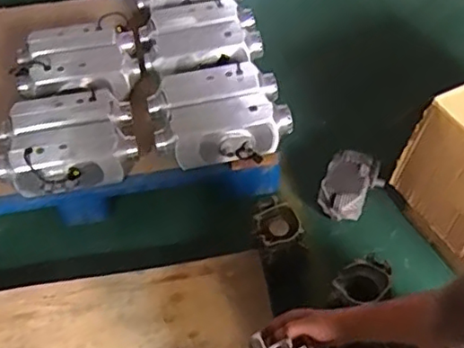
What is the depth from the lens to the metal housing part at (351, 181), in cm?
177.8
